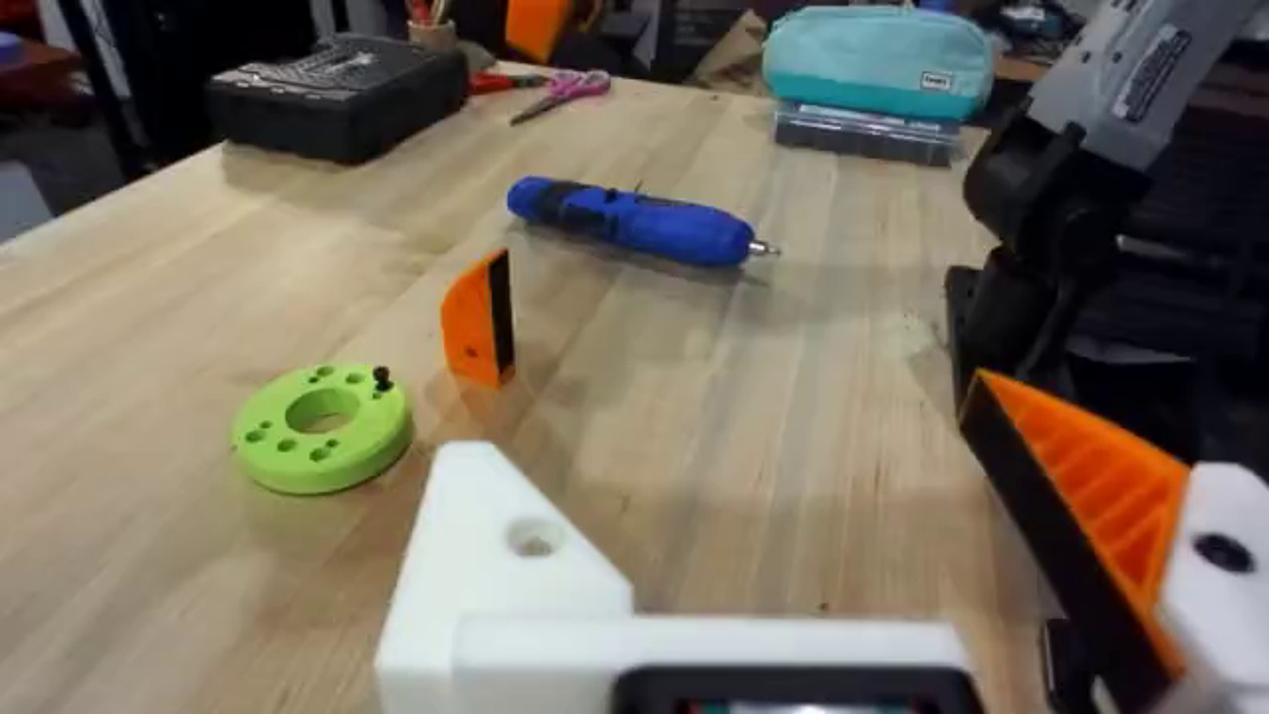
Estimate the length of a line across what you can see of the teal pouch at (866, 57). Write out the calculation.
True span: about 23.1 cm
Edge pixels: (767, 45), (993, 73)
Apparent span = sqrt((993 - 767)^2 + (73 - 45)^2) = 228 px
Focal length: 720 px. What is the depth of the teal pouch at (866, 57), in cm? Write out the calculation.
Depth = focal length * true span / apparent span = 720 * 23.1 / 228 = 72.9 cm
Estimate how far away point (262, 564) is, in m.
0.333
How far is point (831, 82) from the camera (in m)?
0.767
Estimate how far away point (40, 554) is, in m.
0.332
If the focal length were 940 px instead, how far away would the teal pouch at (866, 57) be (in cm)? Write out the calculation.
Depth = focal length * true span / apparent span = 940 * 23.1 / 228 = 95.2 cm
